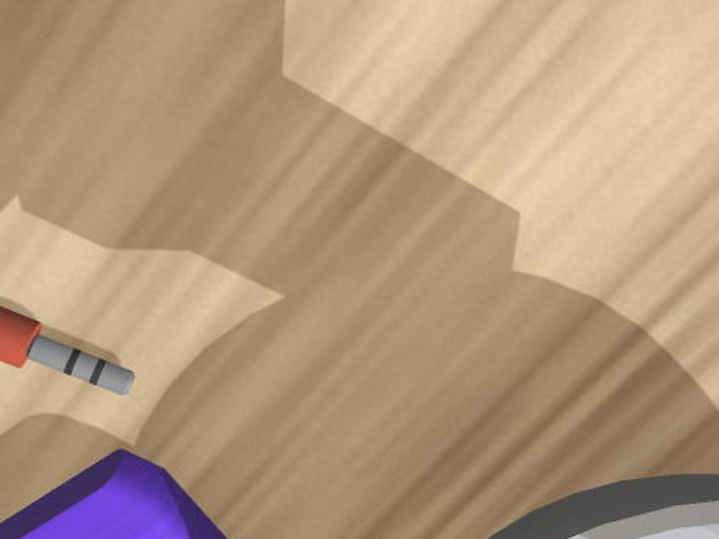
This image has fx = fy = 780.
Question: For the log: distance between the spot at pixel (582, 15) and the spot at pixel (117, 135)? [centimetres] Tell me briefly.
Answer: Roughly 5.8 centimetres.

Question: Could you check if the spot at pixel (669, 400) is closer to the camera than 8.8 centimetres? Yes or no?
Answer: No

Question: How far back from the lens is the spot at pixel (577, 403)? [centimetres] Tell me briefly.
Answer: Roughly 11.2 centimetres.

